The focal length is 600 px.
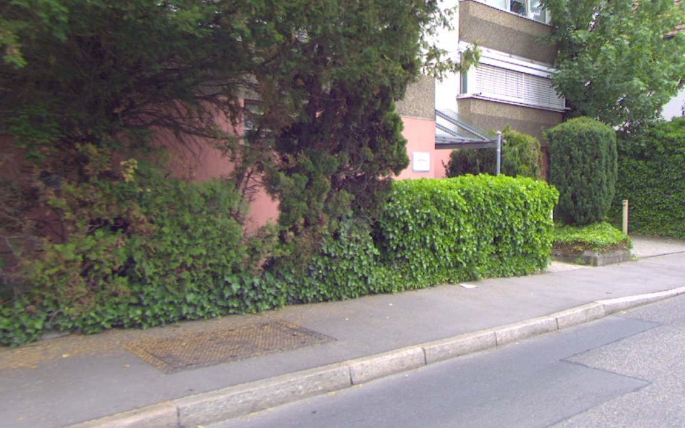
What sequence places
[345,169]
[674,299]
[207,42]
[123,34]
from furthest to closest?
[674,299], [345,169], [207,42], [123,34]

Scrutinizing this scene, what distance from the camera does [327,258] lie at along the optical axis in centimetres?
725

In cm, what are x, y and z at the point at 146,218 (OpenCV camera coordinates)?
(-183, 4, 561)

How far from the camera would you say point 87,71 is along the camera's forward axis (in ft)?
19.4

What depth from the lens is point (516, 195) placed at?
9809 mm

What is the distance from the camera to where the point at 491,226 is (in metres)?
9.52

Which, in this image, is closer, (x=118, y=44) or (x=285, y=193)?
(x=118, y=44)

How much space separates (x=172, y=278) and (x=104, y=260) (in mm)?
743

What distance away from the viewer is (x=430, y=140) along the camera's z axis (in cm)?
1545

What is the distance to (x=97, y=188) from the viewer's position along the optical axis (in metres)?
5.28

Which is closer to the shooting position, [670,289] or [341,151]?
[341,151]

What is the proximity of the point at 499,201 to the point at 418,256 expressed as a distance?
1996 millimetres

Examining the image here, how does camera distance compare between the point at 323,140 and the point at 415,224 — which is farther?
the point at 415,224

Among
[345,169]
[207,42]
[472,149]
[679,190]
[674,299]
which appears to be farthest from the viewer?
[679,190]

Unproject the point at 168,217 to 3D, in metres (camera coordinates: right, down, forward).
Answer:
(-1.66, 0.02, 5.74)

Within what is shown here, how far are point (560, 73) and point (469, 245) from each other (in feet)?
36.0

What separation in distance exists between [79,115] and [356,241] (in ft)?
11.5

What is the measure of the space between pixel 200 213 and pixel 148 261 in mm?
659

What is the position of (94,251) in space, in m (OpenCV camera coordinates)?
(-2.17, 0.31, 5.25)

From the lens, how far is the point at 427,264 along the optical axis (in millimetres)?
8459

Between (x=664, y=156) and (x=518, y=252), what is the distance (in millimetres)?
10648

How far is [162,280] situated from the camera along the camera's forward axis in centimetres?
586

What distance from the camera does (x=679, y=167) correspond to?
57.9 ft
